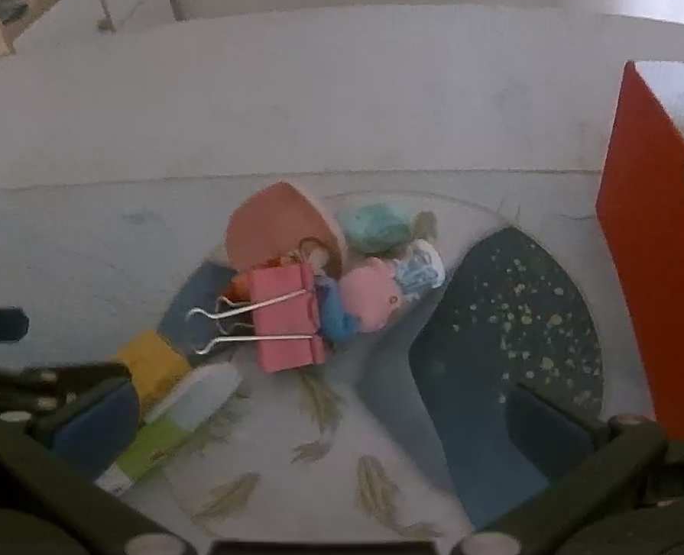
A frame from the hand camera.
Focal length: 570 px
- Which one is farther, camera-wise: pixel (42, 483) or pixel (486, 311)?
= pixel (486, 311)
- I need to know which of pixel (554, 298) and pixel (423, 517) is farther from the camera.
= pixel (554, 298)
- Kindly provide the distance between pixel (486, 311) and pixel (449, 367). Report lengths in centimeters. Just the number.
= 4
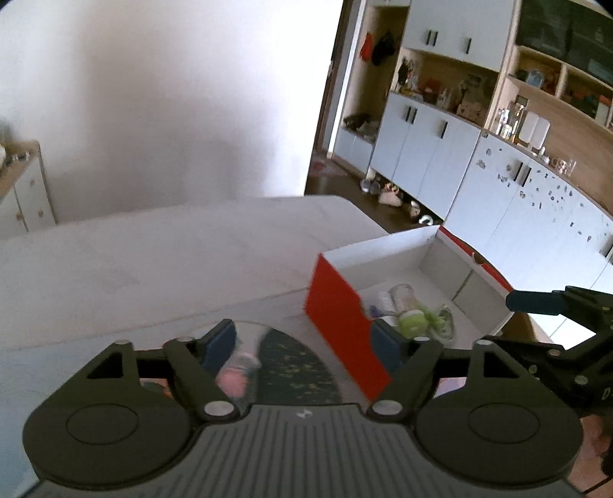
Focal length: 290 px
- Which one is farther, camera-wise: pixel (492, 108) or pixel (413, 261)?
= pixel (492, 108)
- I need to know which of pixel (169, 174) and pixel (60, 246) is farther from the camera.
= pixel (169, 174)
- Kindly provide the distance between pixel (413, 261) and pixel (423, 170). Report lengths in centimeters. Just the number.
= 188
